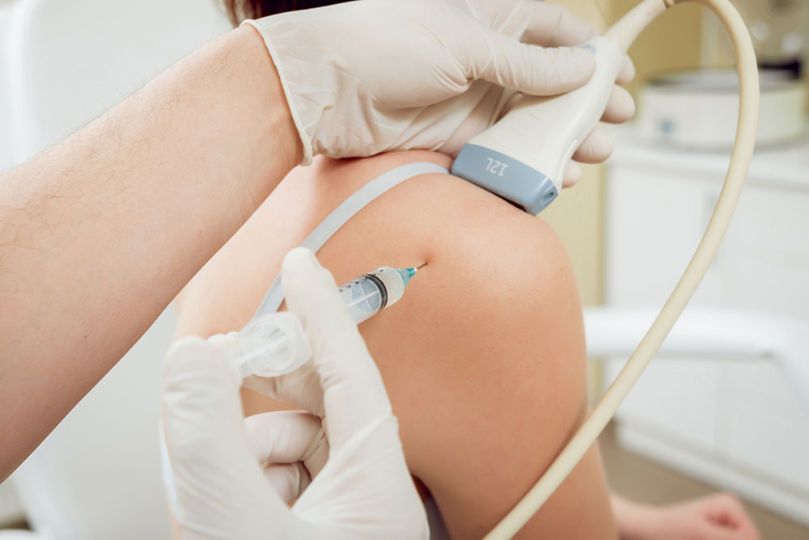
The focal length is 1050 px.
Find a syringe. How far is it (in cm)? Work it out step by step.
Position in the image: (287, 331)
Edges: (234, 364), (415, 271)
Apparent size = sqrt((415 - 234)^2 + (364 - 271)^2) = 203 px
Physical size ≈ 7.9 cm
Distance from the camera = focal length * physical size / apparent size = 1050 * 7.9 / 203 = 40.9 cm
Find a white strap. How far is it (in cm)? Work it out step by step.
Position in the image: (347, 215)
Edges: (253, 315), (425, 162)
Apparent size = sqrt((425 - 253)^2 + (315 - 162)^2) = 230 px
Physical size ≈ 11.7 cm
Distance from the camera = focal length * physical size / apparent size = 1050 * 11.7 / 230 = 53.4 cm
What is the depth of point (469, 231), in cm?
50.3
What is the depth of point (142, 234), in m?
0.467
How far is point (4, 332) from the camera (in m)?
0.433
